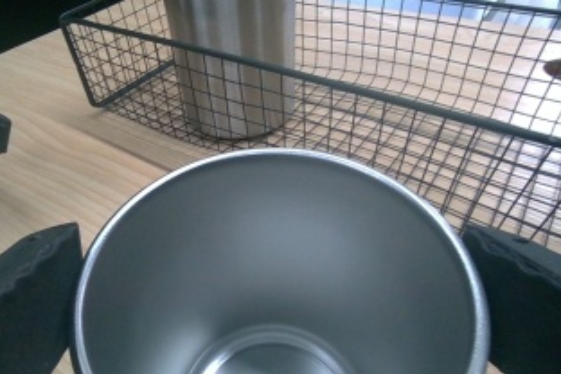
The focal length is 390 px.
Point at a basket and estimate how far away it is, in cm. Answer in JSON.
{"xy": [452, 92], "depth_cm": 32.1}
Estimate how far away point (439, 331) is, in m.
0.083
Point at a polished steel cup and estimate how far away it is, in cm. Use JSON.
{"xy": [279, 301], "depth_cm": 11.8}
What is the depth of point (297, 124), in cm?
30.3
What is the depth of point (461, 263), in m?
0.079
